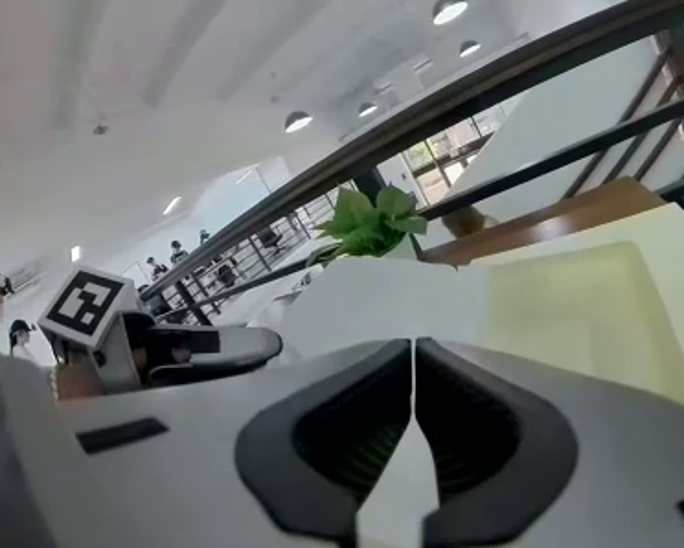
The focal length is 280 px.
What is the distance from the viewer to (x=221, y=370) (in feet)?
0.75

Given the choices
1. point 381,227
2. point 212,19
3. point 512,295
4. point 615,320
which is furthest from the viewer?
point 212,19

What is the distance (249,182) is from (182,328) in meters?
6.31

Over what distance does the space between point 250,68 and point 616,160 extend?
497.9 centimetres

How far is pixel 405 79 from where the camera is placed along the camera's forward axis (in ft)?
15.94

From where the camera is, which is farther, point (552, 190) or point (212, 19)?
point (212, 19)

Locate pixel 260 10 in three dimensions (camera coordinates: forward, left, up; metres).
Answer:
(2.656, 1.292, 3.266)

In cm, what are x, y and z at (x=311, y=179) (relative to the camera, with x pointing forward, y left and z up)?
(69.3, 8.4, 23.7)

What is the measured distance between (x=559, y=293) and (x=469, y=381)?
0.26 m

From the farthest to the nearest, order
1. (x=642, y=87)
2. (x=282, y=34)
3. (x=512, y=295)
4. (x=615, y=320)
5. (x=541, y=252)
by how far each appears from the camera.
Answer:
1. (x=282, y=34)
2. (x=642, y=87)
3. (x=512, y=295)
4. (x=541, y=252)
5. (x=615, y=320)

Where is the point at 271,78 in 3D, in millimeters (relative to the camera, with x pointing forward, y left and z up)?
(4145, 1403, 3279)

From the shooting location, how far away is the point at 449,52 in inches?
167.66

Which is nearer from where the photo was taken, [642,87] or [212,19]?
[642,87]

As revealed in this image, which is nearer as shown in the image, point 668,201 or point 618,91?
point 668,201

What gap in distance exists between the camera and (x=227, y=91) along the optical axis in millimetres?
4102

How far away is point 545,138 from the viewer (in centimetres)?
142.3

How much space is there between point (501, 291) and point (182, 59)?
469.5 centimetres

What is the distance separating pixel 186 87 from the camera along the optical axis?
3.64 meters

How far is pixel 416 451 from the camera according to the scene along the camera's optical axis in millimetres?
228

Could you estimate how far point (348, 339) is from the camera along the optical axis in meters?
0.25

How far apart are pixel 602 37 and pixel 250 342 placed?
0.68 metres

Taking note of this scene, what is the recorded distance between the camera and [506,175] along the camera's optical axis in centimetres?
48.0

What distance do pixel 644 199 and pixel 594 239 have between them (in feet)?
0.62
